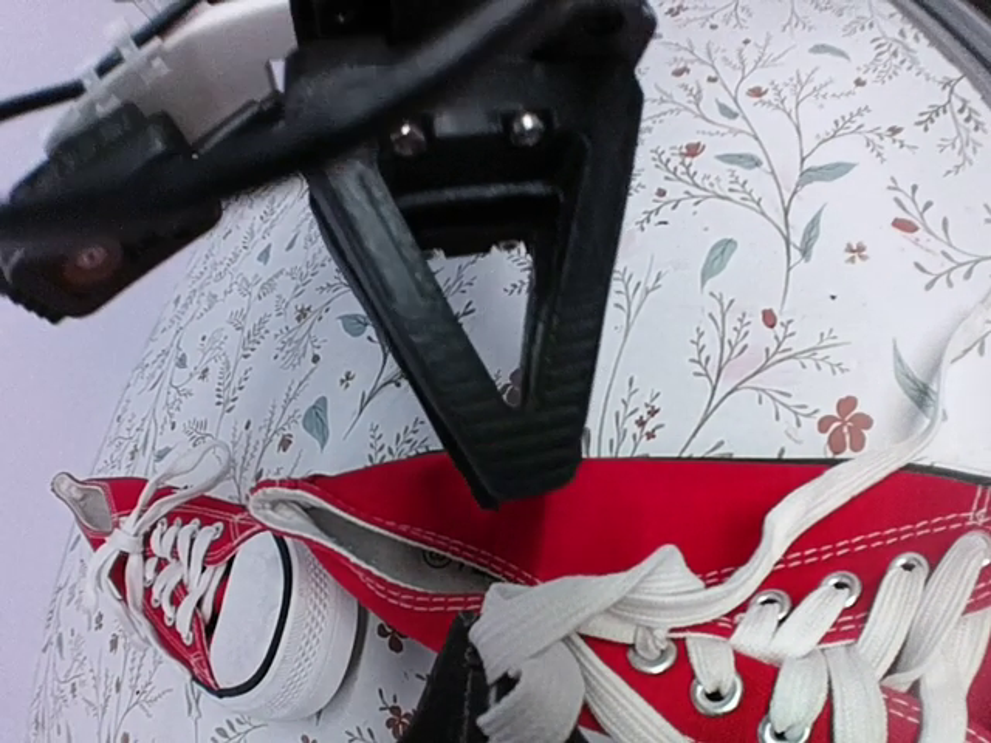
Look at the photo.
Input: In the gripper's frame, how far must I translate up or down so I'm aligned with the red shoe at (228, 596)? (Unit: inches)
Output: down by 2.4 inches
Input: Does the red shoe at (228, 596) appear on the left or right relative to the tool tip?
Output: left
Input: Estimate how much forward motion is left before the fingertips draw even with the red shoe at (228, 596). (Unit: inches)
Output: 1.9 inches
